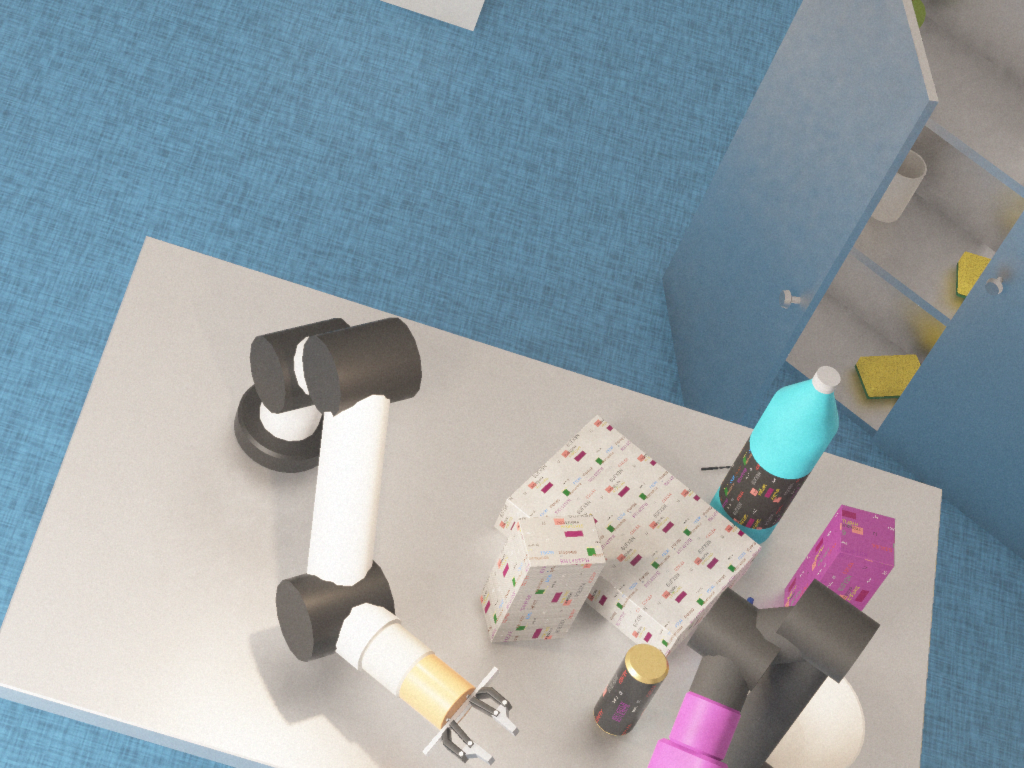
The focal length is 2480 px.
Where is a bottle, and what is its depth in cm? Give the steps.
Pixel: (779, 455)
Edge pixels: (754, 429), (813, 467)
Apparent size = sqrt((813 - 754)^2 + (467 - 429)^2) = 70 px
Actual size: about 8.6 cm
Depth = focal length * actual size / apparent size = 2480 * 8.6 / 70 = 304.7 cm
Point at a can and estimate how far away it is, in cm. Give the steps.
Pixel: (631, 689)
Edge pixels: (612, 678), (649, 701)
Apparent size = sqrt((649 - 612)^2 + (701 - 678)^2) = 44 px
Actual size: about 5.1 cm
Depth = focal length * actual size / apparent size = 2480 * 5.1 / 44 = 287.5 cm
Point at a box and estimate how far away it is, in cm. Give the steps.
Pixel: (848, 557)
Edge pixels: (814, 545), (877, 588)
Apparent size = sqrt((877 - 814)^2 + (588 - 545)^2) = 76 px
Actual size: about 9.6 cm
Depth = focal length * actual size / apparent size = 2480 * 9.6 / 76 = 313.3 cm
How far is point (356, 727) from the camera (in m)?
2.866
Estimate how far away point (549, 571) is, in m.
2.870
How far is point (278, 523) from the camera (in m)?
3.004
